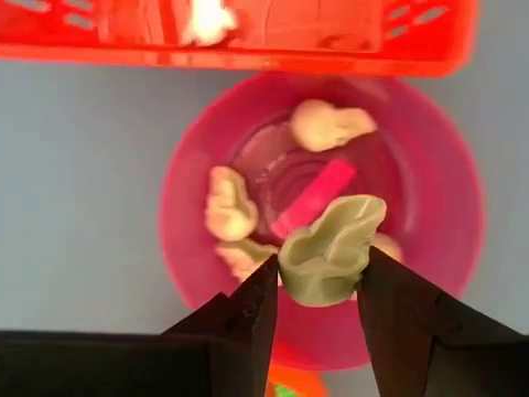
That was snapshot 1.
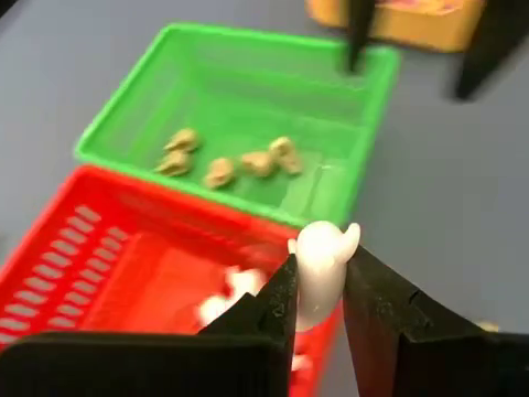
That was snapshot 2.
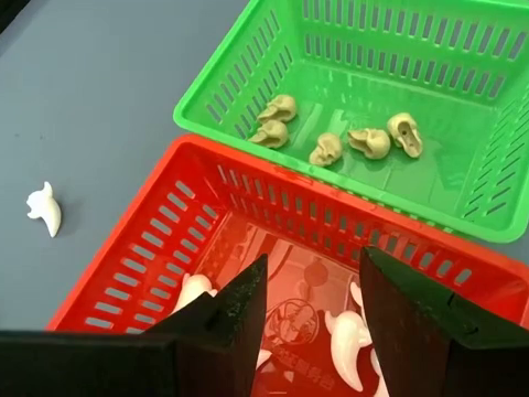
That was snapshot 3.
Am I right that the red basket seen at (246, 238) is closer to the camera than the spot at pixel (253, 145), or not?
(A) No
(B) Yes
(A) No
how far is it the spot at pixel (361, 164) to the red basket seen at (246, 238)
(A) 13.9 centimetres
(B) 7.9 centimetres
(B) 7.9 centimetres
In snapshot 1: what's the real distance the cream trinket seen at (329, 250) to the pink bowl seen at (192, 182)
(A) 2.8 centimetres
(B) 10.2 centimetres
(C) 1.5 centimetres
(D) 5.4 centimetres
(B) 10.2 centimetres
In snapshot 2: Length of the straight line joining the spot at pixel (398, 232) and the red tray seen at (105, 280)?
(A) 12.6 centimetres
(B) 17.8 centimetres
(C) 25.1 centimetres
(B) 17.8 centimetres
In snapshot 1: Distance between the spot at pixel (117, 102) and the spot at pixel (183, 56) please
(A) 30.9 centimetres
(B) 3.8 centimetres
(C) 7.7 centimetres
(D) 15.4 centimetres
(C) 7.7 centimetres
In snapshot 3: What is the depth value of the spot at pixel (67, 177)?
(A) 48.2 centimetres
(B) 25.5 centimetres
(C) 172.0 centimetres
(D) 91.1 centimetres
(B) 25.5 centimetres
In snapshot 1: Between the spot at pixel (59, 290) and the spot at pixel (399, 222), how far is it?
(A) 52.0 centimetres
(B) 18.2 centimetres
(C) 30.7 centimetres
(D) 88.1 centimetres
(B) 18.2 centimetres
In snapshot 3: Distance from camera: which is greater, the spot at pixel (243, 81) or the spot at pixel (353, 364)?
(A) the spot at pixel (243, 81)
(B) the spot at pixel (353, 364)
(A) the spot at pixel (243, 81)
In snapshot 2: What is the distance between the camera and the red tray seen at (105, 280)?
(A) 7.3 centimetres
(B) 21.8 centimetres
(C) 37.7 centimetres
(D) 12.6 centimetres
(B) 21.8 centimetres
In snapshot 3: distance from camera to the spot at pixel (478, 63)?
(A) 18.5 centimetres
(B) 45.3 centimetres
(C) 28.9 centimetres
(A) 18.5 centimetres
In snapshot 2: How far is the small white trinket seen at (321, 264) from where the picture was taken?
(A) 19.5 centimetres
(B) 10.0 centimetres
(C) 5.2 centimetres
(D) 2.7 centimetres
(B) 10.0 centimetres
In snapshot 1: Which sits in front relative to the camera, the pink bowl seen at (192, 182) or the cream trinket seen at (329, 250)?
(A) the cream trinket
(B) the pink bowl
(A) the cream trinket
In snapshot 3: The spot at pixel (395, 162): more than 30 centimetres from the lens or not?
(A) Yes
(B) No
(B) No
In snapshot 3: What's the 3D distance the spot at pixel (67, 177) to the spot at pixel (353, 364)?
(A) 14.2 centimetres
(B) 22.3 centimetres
(B) 22.3 centimetres
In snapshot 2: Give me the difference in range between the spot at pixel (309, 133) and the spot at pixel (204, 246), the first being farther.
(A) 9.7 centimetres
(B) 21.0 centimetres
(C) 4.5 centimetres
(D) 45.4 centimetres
(C) 4.5 centimetres
